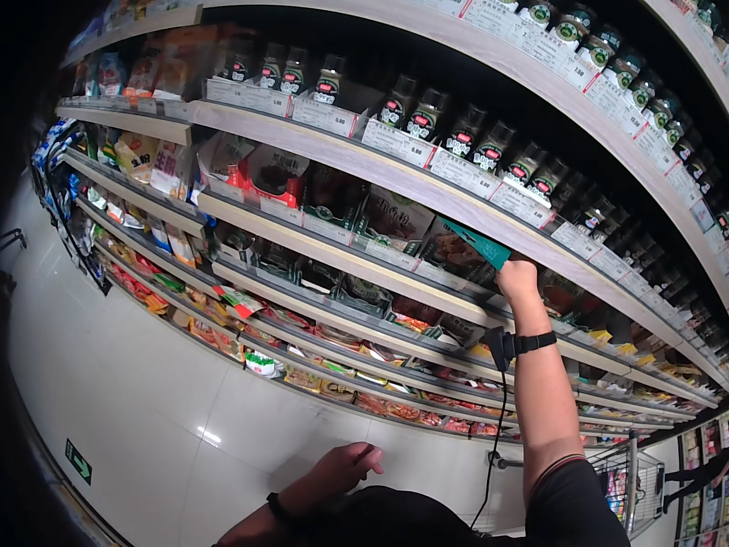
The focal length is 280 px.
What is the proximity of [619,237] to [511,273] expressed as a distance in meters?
0.276

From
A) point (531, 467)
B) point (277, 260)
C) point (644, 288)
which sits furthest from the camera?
point (277, 260)

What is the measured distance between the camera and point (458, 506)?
1.139 m

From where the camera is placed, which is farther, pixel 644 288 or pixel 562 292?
pixel 562 292

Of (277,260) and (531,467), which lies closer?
(531,467)

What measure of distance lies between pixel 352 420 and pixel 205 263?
1039 mm

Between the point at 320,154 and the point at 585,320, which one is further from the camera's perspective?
the point at 585,320

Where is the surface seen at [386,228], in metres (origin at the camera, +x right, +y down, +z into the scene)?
(0.038, -0.080, 0.489)

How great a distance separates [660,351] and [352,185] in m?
1.090

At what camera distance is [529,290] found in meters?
0.368

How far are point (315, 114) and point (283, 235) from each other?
231 millimetres

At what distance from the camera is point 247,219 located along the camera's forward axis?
1.668 feet

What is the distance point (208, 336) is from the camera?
1205mm

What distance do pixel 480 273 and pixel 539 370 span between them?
0.225m

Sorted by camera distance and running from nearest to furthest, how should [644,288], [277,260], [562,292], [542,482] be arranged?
[542,482], [644,288], [562,292], [277,260]

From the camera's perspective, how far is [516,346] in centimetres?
36.8

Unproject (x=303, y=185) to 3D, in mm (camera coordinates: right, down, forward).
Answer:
(-113, -154, 474)

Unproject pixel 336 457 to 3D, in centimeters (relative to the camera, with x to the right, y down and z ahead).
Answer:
(-5.6, 26.9, 35.2)

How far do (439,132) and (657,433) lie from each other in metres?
3.174

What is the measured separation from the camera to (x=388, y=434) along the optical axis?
4.224 feet

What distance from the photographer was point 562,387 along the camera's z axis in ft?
1.011

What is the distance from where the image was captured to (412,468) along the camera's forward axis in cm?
122.1

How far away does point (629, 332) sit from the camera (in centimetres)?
50.8
